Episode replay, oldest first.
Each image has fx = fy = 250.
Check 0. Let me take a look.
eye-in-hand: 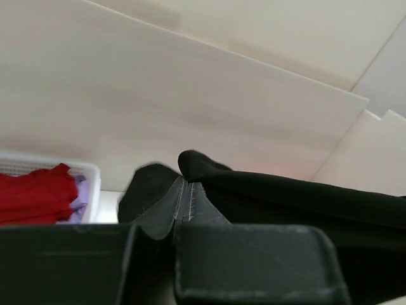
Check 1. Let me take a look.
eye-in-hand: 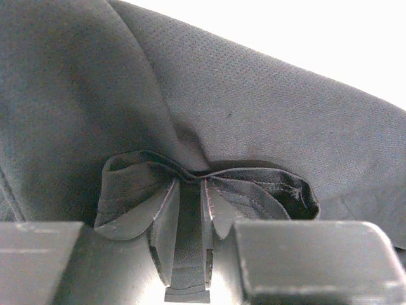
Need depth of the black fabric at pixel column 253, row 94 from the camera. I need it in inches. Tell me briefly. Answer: 4.8 inches.
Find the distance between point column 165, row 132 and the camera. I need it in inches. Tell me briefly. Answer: It's about 4.9 inches away.
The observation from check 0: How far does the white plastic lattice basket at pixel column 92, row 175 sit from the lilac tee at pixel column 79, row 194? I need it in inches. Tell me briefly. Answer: Straight line: 3.1 inches.
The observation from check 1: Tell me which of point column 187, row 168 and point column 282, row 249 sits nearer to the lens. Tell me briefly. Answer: Pretty sure it's point column 282, row 249.
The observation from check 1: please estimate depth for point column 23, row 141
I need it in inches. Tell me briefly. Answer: Maybe 4.1 inches.
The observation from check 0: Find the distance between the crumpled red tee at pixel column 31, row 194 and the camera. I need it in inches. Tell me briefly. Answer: Somewhere near 25.9 inches.
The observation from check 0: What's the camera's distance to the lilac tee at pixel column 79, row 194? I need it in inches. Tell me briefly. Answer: About 28.1 inches from the camera.
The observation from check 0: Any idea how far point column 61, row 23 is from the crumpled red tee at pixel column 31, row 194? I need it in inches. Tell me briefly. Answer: It's about 17.2 inches.
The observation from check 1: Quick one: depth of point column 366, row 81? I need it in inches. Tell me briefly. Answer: 5.6 inches.
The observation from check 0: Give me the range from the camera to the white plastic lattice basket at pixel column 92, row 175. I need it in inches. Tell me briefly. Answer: Its depth is about 30.5 inches.
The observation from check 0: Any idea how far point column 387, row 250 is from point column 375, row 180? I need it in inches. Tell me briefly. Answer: They're about 33.6 inches apart.
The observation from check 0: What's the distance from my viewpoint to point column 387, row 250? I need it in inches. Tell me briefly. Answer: Depth: 7.1 inches.
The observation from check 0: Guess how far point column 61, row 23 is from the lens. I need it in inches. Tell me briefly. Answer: 21.7 inches.
